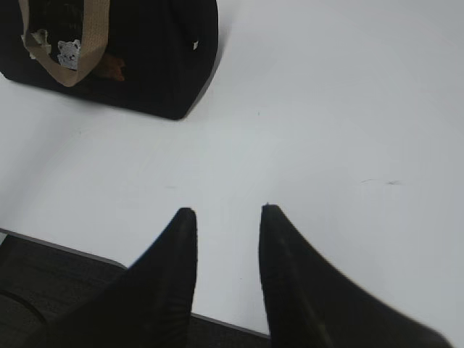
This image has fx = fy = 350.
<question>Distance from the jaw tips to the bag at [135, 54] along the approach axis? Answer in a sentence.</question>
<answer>The remaining forward travel before the fingers are even with the bag at [135, 54] is 29.6 centimeters.</answer>
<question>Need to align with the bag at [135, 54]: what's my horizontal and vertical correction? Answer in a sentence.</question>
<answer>To line the gripper up with the bag at [135, 54], it should move 9.5 centimeters left and 1.9 centimeters up.</answer>
